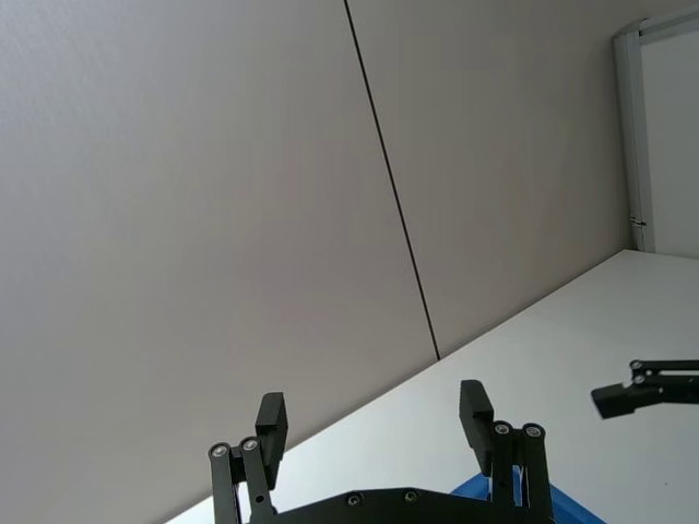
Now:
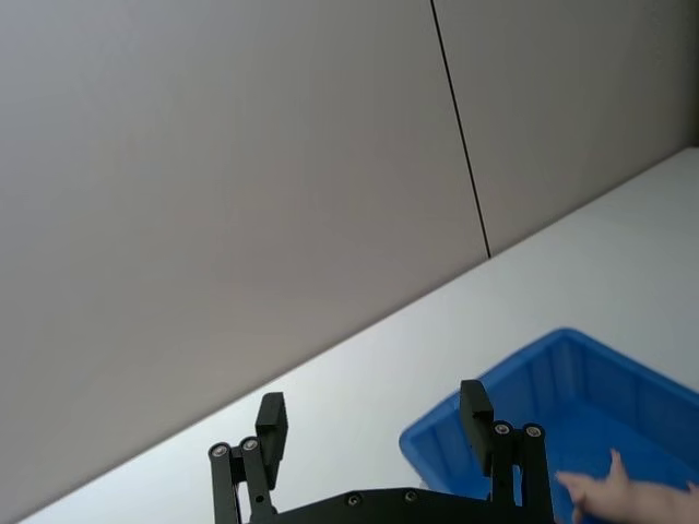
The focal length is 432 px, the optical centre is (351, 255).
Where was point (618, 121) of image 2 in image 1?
[557, 225]
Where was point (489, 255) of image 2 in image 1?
[439, 358]
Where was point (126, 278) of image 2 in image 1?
[22, 392]
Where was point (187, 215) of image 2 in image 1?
[105, 319]
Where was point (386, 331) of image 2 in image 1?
[324, 446]
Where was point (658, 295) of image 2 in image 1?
hidden
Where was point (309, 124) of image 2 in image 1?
[247, 226]
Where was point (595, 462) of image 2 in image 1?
out of view
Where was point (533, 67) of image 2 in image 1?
[474, 174]
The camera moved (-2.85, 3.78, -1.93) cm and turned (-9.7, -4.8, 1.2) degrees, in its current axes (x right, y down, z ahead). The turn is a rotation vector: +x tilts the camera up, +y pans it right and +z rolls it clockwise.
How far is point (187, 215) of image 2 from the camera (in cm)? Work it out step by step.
Match in image 1: (105, 319)
Lens distortion: small
With the camera's turn undone = (105, 319) rotated by (9.7, 4.8, -1.2) degrees = (154, 249)
Parallax in y = 249 - 215 = 34 px
Pixels from centre = 249 - 255 = -6 px
Depth = (focal length * move down - pixels from centre * move ahead) / parallax = (432 * 3.78 - (-6) * (-1.93)) / 34 = (1632.96 - 11.58) / 34 = 1621.38 / 34 = 47.7 cm
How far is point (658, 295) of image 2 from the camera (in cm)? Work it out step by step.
Match in image 1: hidden, so can't triangulate
Depth ~ 44.4 cm
